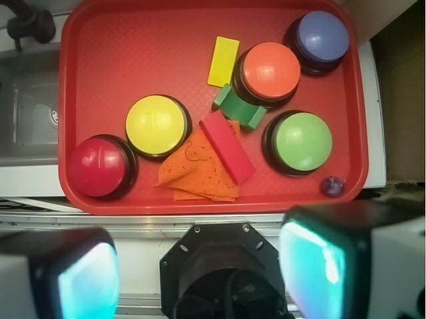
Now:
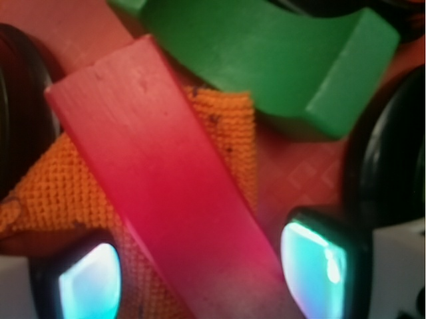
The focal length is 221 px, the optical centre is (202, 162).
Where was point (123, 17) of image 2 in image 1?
[214, 105]
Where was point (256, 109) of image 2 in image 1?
[239, 124]
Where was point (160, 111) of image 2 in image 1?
[222, 123]
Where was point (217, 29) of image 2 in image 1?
[231, 106]
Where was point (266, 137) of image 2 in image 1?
[242, 131]
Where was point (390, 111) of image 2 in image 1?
[270, 124]
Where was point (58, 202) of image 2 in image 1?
[198, 142]
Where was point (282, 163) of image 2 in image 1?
[246, 137]
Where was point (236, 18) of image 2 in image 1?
[235, 104]
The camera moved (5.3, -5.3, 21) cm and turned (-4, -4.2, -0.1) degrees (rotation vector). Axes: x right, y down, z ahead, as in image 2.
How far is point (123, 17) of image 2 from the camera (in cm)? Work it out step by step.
Same point in image 1: (214, 105)
Lens distortion: too large to triangulate
Depth by eye ≈ 5.1 cm
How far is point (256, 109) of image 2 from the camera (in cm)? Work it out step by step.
Same point in image 1: (239, 124)
Lens distortion: small
Corrected for the turn = (239, 124) rotated by (4, 4.2, 0.1) degrees = (257, 107)
Shift in y = 107 − 109 = -2 px, too small to triangulate
Depth by eye ≈ 5.9 cm
